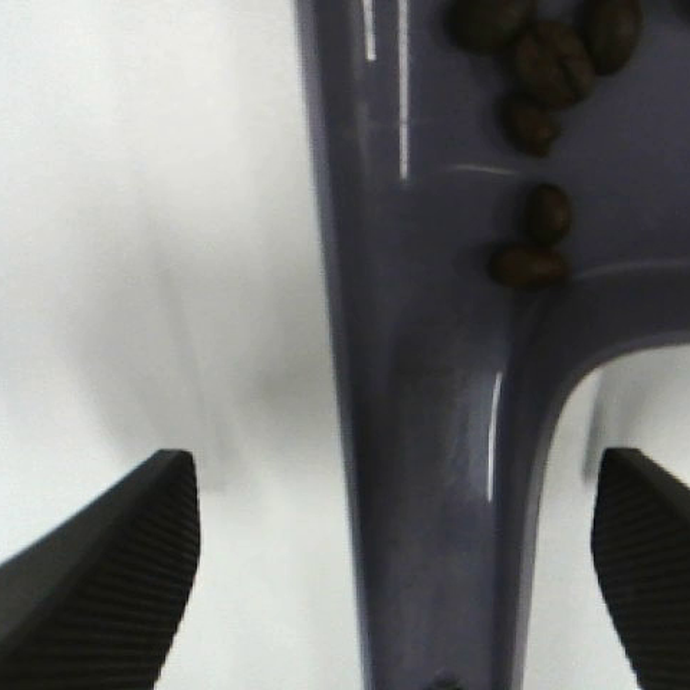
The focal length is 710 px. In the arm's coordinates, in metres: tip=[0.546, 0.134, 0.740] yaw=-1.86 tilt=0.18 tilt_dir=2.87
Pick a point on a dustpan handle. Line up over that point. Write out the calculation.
Dustpan handle: at (430, 431)
Going straight down, the gripper lands at: (394, 393)
Offset right in the image ≈ 0.008 m
Offset up in the image ≈ -0.009 m
Image right, in the arm's axes = (cos(yaw), sin(yaw)) = (cos(-1.86), sin(-1.86)) = (-0.285, -0.958)
Image up, in the arm's axes = (-sin(yaw), cos(yaw)) = (0.958, -0.285)
Move = offset right * image right + offset up * image up = 0.008 * (-0.285, -0.958) + (-0.009) * (0.958, -0.285) = (-0.011, -0.005) m
New position = tip + move = (0.546, 0.134) + (-0.011, -0.005) = (0.535, 0.129) m
Distance to move = sqrt((-0.011)^2 + (-0.005)^2) = 0.012 m
Already lined up (within 0.02 m)? 0.012 < 0.02, so yes
